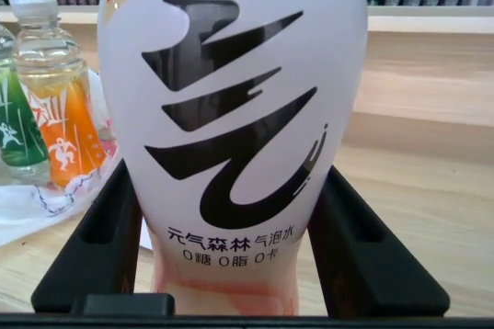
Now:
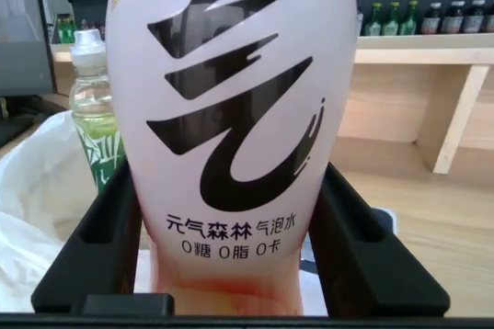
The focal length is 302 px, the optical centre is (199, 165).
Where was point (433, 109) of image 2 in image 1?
hidden
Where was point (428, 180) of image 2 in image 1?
hidden
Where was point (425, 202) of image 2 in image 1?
hidden
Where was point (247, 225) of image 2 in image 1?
moved
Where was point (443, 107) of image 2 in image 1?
hidden
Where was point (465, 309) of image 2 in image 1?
hidden
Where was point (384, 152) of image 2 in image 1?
hidden
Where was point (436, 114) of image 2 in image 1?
hidden
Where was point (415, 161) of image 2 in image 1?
hidden
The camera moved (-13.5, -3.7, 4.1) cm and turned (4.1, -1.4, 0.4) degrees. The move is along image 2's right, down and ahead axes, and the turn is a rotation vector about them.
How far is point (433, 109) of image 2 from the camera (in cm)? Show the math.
Same point in image 1: hidden, so can't triangulate
Depth by eye ≈ 47.5 cm
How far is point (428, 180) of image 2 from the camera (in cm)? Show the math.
Same point in image 1: hidden, so can't triangulate
Depth by eye ≈ 44.6 cm
